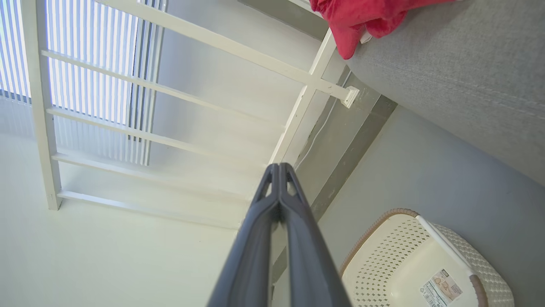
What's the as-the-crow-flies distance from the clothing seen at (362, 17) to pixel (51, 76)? 95 centimetres.
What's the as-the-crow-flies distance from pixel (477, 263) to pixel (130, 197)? 116 centimetres.
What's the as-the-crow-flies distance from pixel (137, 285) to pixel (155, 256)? 13 centimetres.
